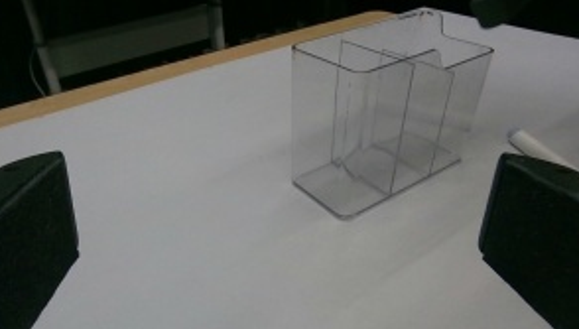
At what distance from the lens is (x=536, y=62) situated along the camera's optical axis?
523mm

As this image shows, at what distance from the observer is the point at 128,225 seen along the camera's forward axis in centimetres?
28.6

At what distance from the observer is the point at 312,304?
0.232 metres

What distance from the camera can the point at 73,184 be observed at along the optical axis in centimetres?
32.8

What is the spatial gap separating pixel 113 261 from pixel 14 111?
1.112 ft

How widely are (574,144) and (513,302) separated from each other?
196mm

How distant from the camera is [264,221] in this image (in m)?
0.290

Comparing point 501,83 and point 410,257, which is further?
point 501,83

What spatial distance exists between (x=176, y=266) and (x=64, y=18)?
208.0 cm

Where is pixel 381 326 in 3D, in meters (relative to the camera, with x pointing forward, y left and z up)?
(0.220, -0.046, -0.083)

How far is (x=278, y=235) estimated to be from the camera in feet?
0.914

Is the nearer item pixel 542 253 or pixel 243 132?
pixel 542 253

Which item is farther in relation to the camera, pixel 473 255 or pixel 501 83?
pixel 501 83

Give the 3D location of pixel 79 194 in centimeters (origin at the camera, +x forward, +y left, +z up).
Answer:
(31.6, 16.3, -2.3)

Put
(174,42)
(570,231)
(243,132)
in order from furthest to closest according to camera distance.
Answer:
(174,42) > (243,132) > (570,231)

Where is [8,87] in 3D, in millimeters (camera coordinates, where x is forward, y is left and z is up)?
(1766, 1228, 339)

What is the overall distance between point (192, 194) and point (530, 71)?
40.0 centimetres

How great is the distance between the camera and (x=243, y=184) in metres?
0.327

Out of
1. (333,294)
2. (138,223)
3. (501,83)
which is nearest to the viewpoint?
(333,294)

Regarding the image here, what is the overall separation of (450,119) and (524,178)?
236mm

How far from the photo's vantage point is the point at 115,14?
206.9cm

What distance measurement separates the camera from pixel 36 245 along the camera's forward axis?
0.235 feet

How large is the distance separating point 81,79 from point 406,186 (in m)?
1.879
